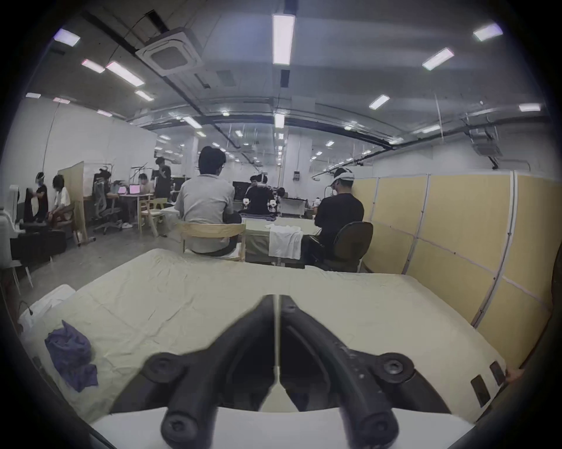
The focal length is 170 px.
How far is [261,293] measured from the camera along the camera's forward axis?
0.740 m

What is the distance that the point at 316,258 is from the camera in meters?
1.626

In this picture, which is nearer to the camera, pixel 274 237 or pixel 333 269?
pixel 333 269

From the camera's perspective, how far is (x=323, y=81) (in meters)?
4.355

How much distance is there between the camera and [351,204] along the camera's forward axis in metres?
1.443

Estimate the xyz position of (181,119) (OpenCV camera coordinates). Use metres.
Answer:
(-4.089, -4.307, 5.082)

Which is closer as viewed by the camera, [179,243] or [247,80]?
[179,243]

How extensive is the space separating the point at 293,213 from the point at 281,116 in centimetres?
355.5

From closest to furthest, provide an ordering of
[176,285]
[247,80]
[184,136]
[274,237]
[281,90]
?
[176,285], [274,237], [247,80], [281,90], [184,136]

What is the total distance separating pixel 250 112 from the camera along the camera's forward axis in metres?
5.432

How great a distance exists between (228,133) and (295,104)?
3.531 m

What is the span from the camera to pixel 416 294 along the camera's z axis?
749mm

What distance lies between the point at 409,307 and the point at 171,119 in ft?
27.785

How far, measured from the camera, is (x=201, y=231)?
1009mm

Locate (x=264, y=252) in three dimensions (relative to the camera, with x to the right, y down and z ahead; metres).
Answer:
(-0.201, 0.330, 1.973)

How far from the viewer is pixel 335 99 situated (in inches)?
212.26

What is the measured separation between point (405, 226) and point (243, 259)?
1.723m

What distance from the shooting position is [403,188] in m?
1.594

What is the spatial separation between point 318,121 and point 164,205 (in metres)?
6.196

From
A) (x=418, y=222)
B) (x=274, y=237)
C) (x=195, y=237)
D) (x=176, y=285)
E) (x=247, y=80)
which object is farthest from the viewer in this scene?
(x=247, y=80)

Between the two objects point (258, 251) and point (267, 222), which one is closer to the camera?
point (258, 251)

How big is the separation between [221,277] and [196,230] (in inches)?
15.21

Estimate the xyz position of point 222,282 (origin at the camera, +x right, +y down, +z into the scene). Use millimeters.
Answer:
(-302, 294, 782)
